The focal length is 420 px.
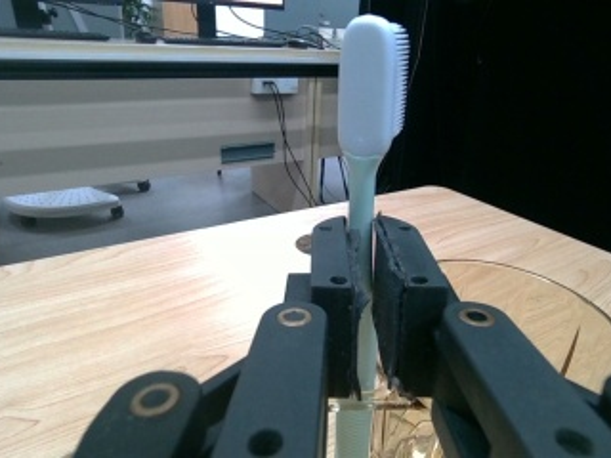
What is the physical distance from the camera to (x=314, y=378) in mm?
58

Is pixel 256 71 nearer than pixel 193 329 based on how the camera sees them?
No

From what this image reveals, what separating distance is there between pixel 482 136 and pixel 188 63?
932 mm

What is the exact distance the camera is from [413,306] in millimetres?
77

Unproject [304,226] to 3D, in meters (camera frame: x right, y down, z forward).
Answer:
(-0.001, -0.003, 0.443)

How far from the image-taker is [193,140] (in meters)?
1.426

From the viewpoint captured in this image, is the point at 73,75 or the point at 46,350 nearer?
the point at 46,350

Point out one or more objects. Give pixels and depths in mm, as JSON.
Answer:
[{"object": "pale green toothbrush", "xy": [371, 94], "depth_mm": 90}]

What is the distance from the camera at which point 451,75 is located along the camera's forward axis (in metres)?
1.406

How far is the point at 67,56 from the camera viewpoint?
94.9 centimetres

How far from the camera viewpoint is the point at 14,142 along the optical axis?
118.3 cm

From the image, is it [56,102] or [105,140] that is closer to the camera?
[56,102]

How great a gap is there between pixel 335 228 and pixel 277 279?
0.802 ft

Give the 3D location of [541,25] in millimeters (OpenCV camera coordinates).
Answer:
(642, -553, 1097)

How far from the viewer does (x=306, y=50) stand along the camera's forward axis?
1.425 meters

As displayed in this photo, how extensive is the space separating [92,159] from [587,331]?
4.615 feet

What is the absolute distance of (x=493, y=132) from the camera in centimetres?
129.9

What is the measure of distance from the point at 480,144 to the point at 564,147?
296mm
